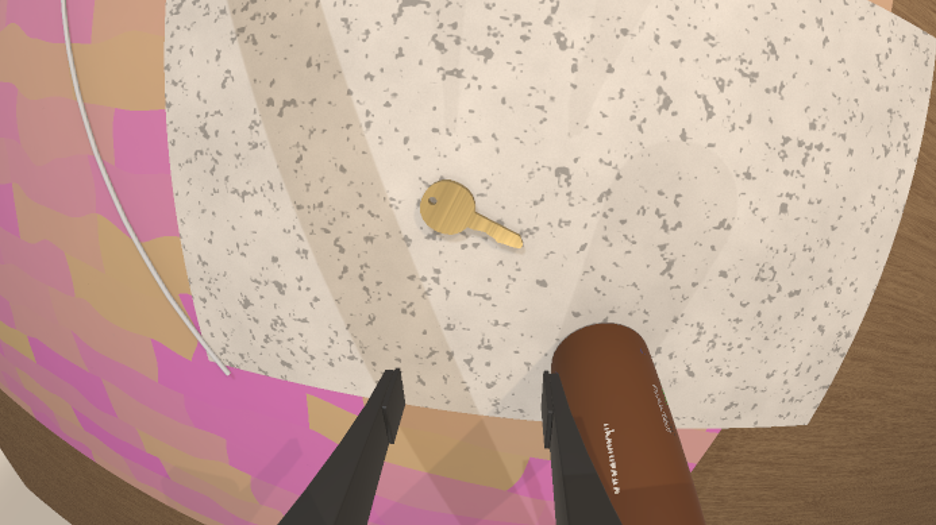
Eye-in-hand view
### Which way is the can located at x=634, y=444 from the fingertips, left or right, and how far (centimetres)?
Right: 5.6 centimetres

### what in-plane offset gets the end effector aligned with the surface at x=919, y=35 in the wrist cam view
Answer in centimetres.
Right: 23.4 centimetres / up: 14.0 centimetres

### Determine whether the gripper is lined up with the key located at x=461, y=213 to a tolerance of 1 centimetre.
No

